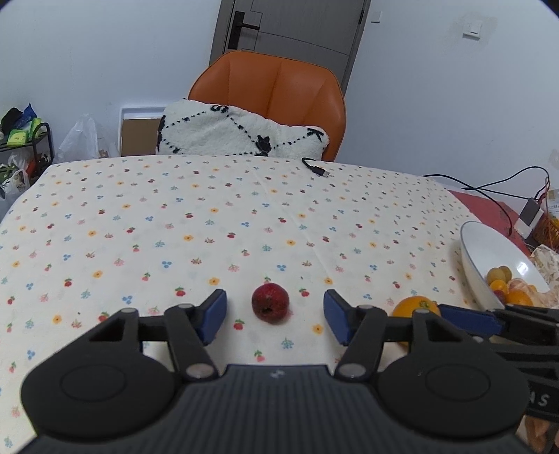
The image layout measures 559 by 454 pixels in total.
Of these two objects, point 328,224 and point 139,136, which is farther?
point 139,136

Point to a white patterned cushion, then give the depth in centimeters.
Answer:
(241, 134), 66.5 centimeters

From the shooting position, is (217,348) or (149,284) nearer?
(217,348)

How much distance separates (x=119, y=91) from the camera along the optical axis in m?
1.13

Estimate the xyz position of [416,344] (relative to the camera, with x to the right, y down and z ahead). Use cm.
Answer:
(4.3, 3.4, 6.7)

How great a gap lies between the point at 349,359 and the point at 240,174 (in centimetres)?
28.6

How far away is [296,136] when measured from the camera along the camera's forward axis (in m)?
0.69

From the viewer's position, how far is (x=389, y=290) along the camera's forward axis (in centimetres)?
21.1

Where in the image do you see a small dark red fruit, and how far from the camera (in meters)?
(270,302), 0.157 meters

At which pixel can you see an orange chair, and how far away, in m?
(276, 87), 0.744 m

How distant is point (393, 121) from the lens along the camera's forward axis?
1.19 meters

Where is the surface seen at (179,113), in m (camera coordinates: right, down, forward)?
(-0.268, -0.331, 0.631)

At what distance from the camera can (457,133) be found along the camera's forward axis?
841 millimetres

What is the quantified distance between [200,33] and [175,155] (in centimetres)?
127.9

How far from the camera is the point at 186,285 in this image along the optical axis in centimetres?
17.5

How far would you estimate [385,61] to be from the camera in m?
1.15

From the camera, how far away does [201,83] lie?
66.9cm

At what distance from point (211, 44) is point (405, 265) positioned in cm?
149.7

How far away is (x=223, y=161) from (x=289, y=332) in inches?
10.03

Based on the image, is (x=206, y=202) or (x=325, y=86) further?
(x=325, y=86)
